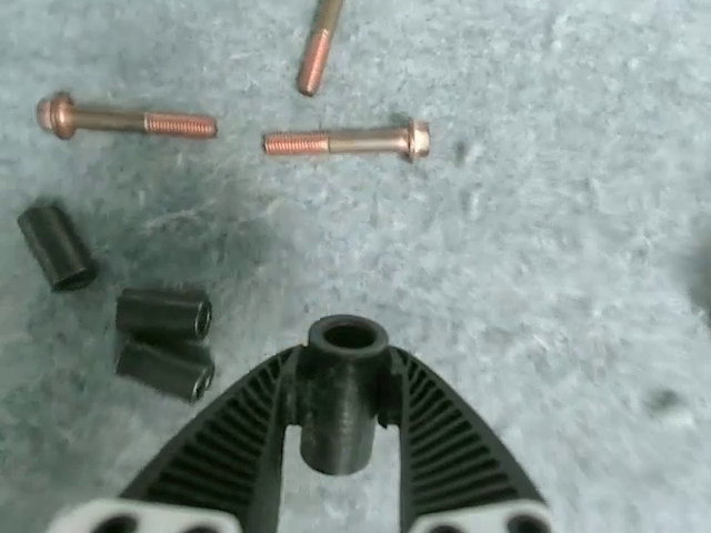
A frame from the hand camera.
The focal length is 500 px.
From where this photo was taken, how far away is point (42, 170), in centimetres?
approximately 22.5 cm

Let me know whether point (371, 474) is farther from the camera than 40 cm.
no

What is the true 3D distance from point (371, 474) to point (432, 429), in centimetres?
approximately 11.8 cm

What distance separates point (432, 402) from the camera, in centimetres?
approximately 10.9 cm

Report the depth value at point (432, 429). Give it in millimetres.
approximately 99 mm

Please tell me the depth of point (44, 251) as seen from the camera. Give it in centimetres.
approximately 20.6 cm

